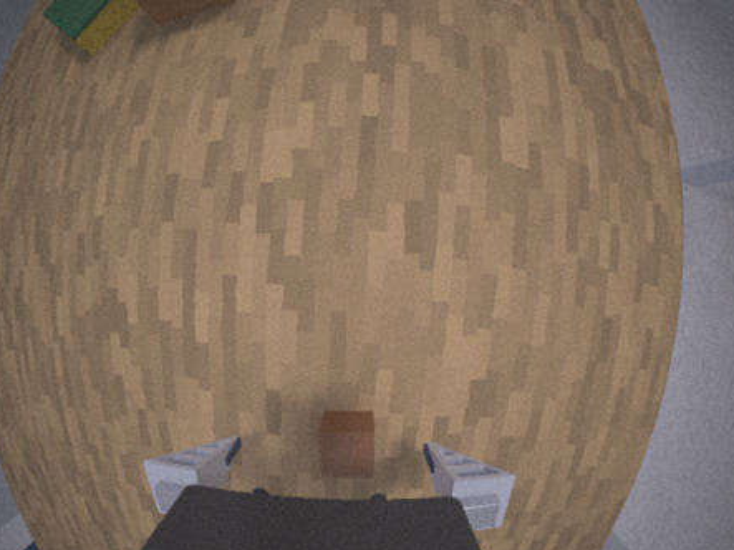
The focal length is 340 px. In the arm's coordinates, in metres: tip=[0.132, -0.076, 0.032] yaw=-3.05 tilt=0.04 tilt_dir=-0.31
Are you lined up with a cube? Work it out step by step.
Cube: at (347, 444)
Going straight down, the gripper lands at: (341, 394)
Error right in the picture ≈ 0.005 m
Error up in the picture ≈ -0.018 m
Picture right, in the arm's axes = (cos(yaw), sin(yaw)) = (cos(-3.05), sin(-3.05)) = (-0.996, -0.091)
Picture up, in the arm's axes = (-sin(yaw), cos(yaw)) = (0.091, -0.996)
Move = error right × picture right + error up × picture up = 0.005 × (-0.996, -0.091) + (-0.018) × (0.091, -0.996) = (-0.007, 0.017) m
Goal = tip + move = (0.132, -0.076) + (-0.007, 0.017) = (0.125, -0.059) m
Distance to move = √((-0.007)² + 0.017²) = 0.018 m
Lined up (within 0.02 m)? 0.018 < 0.02, so yes
